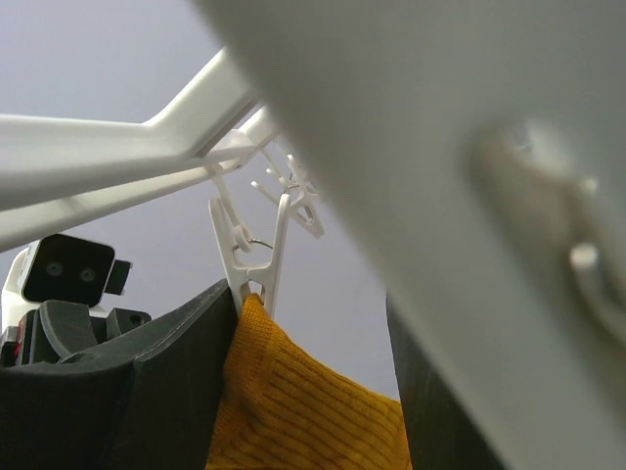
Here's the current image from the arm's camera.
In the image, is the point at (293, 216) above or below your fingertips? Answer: Above.
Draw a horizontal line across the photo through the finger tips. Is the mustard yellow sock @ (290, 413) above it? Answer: No.
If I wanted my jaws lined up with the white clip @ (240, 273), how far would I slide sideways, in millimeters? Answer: Left by 22 mm.
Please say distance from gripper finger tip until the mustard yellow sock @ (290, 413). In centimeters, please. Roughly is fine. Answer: 5 cm.
